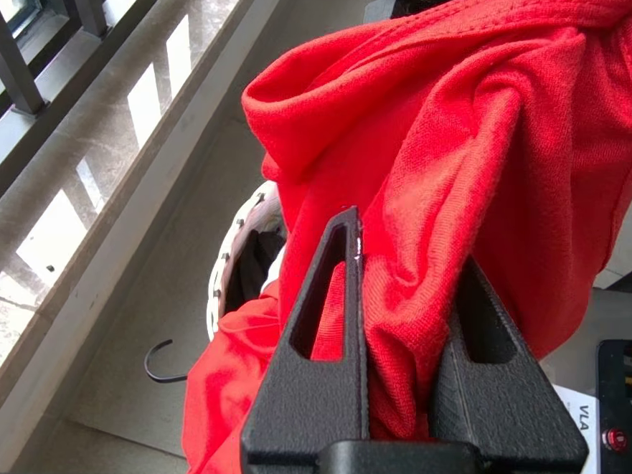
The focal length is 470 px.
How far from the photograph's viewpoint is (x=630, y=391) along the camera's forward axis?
2.048 feet

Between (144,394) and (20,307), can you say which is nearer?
(20,307)

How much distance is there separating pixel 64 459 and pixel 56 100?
1.617ft

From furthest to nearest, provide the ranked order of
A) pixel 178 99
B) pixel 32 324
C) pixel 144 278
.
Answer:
pixel 144 278
pixel 178 99
pixel 32 324

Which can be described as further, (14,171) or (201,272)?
(201,272)

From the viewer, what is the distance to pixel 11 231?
0.51 m

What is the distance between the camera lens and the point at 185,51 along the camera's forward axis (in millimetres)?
664

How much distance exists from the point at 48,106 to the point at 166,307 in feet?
1.24

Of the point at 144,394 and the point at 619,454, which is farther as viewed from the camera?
the point at 144,394

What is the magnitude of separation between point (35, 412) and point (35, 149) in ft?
1.11

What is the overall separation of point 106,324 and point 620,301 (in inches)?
31.20

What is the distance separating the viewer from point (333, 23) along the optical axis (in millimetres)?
1175

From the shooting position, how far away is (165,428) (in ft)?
2.35

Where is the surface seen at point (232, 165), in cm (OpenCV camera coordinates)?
(-16.3, -14.2, 94.0)

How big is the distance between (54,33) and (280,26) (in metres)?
0.66

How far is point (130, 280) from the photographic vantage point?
77.7cm

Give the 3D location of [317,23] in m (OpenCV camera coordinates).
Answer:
(0.007, -0.528, 1.157)

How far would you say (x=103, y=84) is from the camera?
24.20 inches

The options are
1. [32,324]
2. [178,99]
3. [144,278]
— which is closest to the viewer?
[32,324]

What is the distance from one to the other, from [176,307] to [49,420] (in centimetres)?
23.3

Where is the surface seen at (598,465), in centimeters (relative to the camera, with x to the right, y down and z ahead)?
(35.4, 28.6, 55.1)

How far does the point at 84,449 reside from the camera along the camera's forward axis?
687mm

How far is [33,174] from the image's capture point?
1.790 ft
